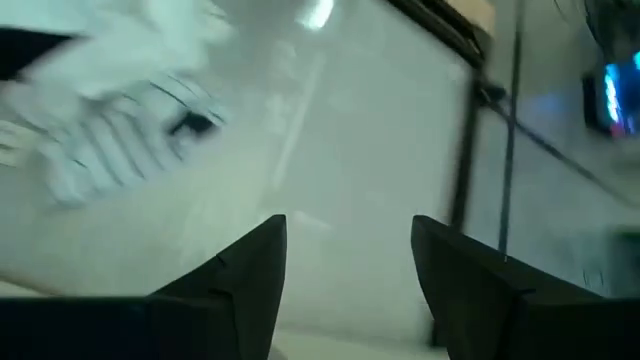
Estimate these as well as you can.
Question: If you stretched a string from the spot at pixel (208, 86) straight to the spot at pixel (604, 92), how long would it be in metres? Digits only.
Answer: 3.02

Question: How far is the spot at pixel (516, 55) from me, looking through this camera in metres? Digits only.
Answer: 2.17

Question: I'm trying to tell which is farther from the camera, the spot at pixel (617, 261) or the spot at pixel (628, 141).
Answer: spot at pixel (628, 141)

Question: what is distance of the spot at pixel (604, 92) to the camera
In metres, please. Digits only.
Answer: 2.35

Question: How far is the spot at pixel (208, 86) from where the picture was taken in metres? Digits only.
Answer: 0.37

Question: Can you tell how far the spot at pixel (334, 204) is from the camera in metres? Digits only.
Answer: 0.41

